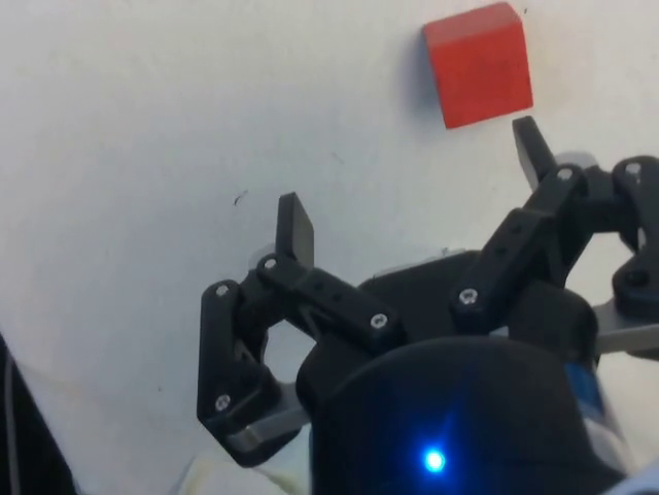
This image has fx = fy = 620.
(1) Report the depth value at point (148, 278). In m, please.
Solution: About 0.497 metres
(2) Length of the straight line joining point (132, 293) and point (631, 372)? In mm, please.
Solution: About 414 millimetres
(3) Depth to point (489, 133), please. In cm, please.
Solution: About 41.5 centimetres
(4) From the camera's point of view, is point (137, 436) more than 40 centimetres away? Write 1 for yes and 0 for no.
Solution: 1
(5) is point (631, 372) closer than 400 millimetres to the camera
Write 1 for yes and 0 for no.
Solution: 0
